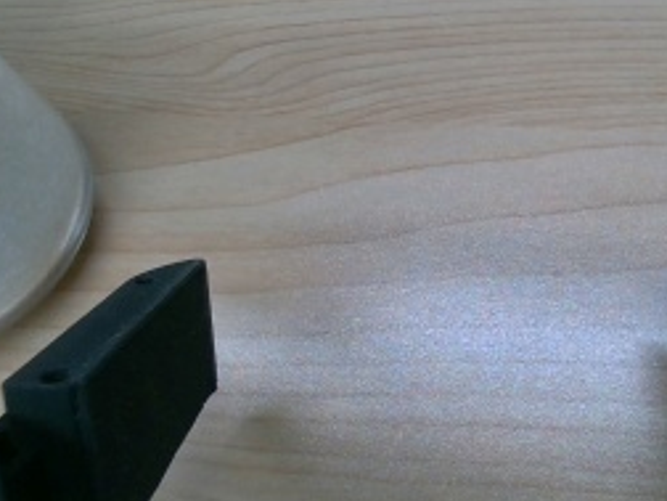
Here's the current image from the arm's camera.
Operator: How much distance separates the camera from point 528,298 in centimeters?
Robot: 14.8 centimetres
Operator: For this image, determine the depth of point 514,104. In centimeters, please.
Robot: 18.1 centimetres
Operator: Looking at this photo, is point 337,433 or point 131,247 farther from where the picture was taken?
Robot: point 131,247
Operator: Roughly how far is point 530,27 from point 528,298 in the actual scene in centimeters?
Robot: 10.6 centimetres
Operator: Please compute the straight-line distance between point 485,75 and point 279,491. In centimeters, please.
Robot: 14.2 centimetres
